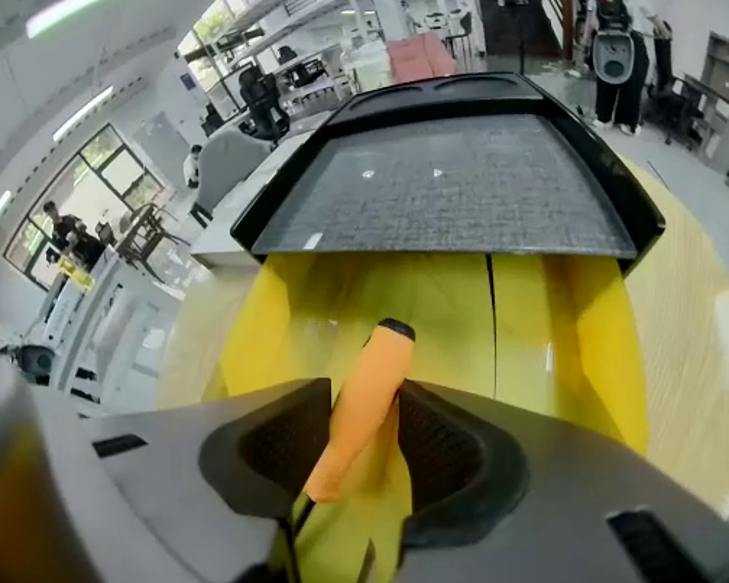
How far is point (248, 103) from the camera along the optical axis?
66.91 inches

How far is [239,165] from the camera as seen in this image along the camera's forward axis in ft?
3.194

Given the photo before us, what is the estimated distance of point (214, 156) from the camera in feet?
2.910

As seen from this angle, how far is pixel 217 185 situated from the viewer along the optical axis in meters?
0.956

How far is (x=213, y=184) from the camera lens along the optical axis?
93.5 cm

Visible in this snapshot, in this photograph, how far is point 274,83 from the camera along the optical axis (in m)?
1.737

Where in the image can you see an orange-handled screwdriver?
(379, 358)

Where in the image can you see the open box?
(559, 301)

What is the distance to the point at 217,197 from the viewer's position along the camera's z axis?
97.3 centimetres

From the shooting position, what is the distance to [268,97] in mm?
1772
